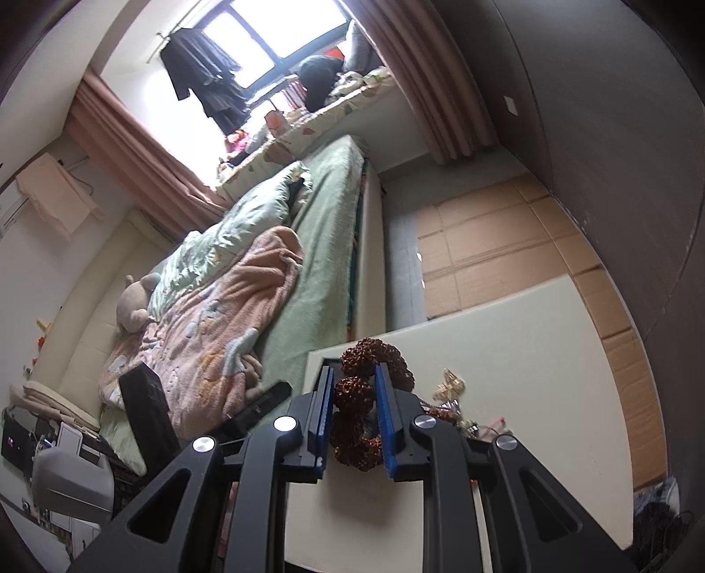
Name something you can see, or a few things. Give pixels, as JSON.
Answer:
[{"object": "brown knobbly bead bracelet", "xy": [352, 396]}]

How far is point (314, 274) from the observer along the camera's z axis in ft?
2.170

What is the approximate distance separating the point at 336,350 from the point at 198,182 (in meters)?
2.049

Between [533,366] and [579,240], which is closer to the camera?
[533,366]

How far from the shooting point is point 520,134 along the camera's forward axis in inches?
37.03

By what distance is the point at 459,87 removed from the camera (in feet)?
3.461

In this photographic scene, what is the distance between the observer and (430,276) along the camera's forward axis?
106.0cm

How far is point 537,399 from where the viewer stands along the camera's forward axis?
238 millimetres

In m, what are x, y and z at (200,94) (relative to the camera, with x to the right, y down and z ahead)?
(-1.189, -1.613, 1.392)

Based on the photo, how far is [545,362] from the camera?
25.4 centimetres

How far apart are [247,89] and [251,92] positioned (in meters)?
0.251

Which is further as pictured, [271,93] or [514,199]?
[271,93]

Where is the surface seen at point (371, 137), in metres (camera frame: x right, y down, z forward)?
(0.120, -1.032, 1.488)

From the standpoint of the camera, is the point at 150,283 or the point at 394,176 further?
the point at 394,176

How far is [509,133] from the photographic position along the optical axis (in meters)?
1.077

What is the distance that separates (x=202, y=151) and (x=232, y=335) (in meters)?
2.240

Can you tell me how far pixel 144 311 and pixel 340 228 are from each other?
4.145ft

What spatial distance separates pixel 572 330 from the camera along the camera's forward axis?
9.83 inches
